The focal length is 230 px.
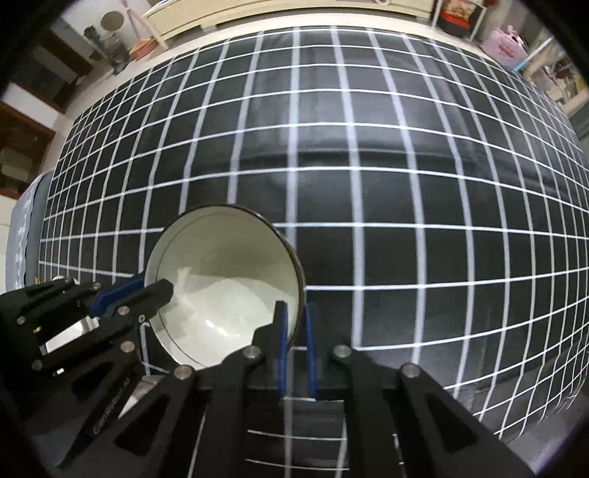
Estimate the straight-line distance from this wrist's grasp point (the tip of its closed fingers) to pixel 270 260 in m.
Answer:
0.039

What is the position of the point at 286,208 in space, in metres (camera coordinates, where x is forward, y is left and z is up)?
(0.215, 0.008, 0.040)

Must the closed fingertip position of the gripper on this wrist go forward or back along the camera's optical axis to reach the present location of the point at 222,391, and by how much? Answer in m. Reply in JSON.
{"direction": "back", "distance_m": 0.075}

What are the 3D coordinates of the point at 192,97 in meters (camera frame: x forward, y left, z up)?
(0.251, 0.152, 0.225)

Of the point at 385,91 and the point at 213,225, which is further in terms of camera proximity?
the point at 385,91

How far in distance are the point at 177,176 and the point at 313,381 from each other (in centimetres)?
26.3

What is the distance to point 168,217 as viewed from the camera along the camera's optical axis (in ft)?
0.760

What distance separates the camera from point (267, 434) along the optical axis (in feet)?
0.625

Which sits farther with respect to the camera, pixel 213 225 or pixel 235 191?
pixel 235 191

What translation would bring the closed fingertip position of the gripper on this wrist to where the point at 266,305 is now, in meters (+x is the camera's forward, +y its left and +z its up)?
(0.027, 0.022, -0.003)

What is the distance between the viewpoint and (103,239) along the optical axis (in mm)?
246

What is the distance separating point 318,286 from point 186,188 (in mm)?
183

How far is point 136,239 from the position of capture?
0.773ft

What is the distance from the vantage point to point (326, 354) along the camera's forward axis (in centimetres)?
7.8

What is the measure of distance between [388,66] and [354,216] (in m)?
0.242

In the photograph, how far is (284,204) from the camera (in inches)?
8.47

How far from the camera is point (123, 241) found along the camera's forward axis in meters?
0.239

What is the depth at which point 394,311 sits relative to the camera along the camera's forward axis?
192 millimetres

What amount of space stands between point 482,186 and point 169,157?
390 millimetres

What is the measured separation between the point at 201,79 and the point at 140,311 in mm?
340

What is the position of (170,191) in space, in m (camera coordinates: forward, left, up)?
(0.235, 0.151, 0.071)

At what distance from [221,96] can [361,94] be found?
18.5 centimetres

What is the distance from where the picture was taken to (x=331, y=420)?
186 mm

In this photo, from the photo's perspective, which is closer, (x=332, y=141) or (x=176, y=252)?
(x=176, y=252)

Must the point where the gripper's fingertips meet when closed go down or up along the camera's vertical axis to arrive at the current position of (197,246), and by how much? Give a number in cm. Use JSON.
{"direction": "up", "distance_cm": 3.9}
